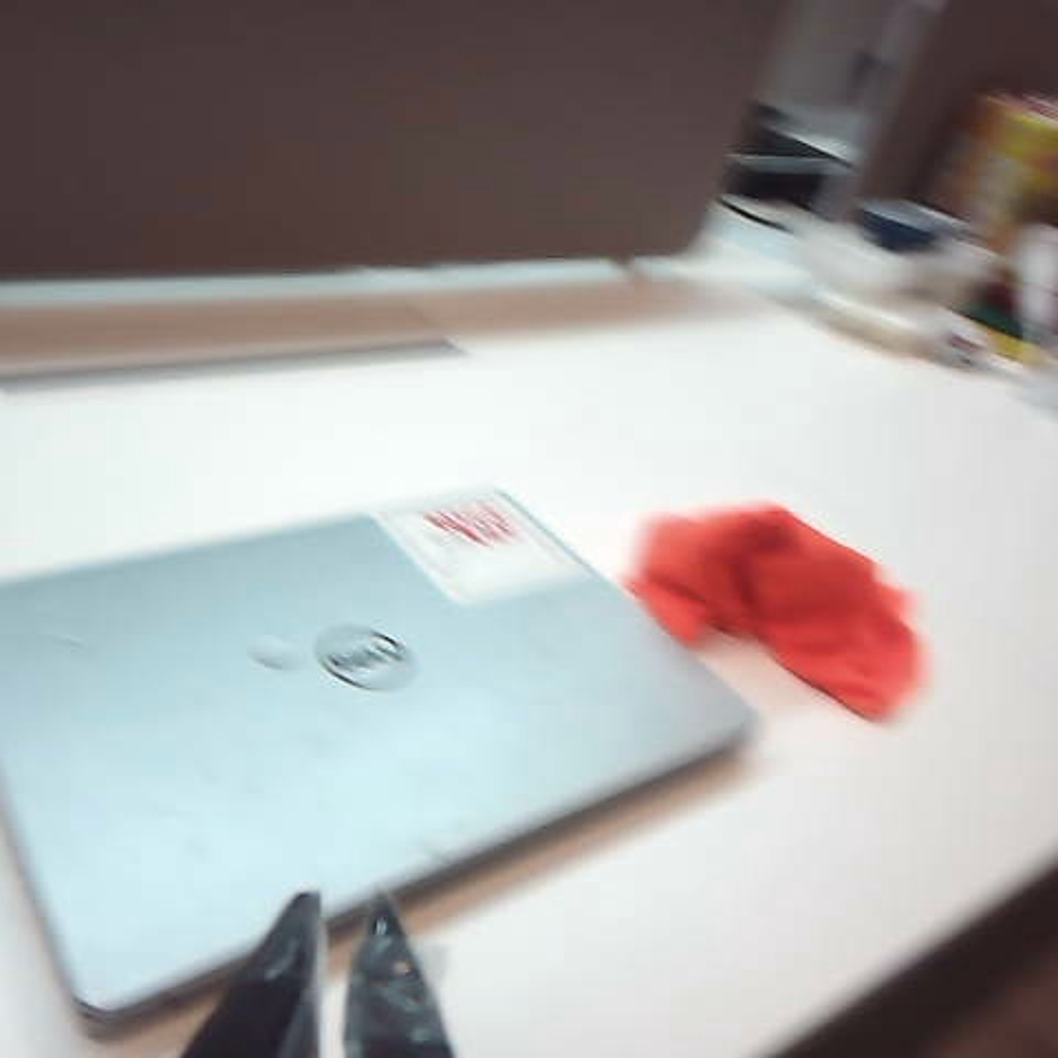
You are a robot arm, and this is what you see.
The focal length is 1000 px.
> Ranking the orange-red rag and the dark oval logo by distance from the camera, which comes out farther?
the orange-red rag
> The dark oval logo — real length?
roughly 46 mm
